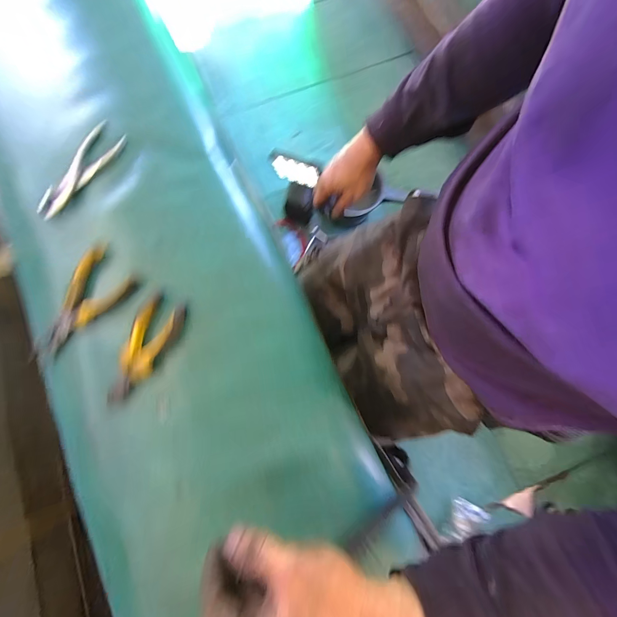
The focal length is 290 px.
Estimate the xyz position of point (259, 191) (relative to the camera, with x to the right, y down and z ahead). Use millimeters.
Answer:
(-137, -328, 816)

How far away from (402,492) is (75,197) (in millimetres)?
613

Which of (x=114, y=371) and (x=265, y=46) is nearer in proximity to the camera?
(x=114, y=371)

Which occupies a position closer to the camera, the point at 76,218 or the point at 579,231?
the point at 579,231

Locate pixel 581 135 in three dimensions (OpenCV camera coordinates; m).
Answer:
(0.154, -0.098, 0.164)

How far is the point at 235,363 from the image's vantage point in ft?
1.27

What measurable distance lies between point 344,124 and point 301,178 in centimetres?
35.7

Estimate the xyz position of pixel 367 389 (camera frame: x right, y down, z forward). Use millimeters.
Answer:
(101, 139, 498)

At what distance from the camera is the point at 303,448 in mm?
357

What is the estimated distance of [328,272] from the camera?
535 mm

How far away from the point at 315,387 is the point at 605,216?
0.32 metres

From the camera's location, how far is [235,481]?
0.34 metres

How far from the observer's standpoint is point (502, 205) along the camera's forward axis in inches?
8.82

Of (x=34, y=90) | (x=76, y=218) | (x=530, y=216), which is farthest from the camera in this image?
(x=34, y=90)

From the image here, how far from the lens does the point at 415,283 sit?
443 millimetres

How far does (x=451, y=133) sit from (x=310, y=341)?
34.1 cm

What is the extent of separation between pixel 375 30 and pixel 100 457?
4.240 feet

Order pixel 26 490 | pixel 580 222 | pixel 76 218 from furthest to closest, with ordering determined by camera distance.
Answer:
pixel 26 490
pixel 76 218
pixel 580 222

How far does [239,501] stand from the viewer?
0.33 m

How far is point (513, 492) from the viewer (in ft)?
2.18

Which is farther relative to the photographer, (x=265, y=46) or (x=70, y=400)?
(x=265, y=46)

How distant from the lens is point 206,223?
1.340ft

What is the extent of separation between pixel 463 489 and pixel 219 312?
0.68 m
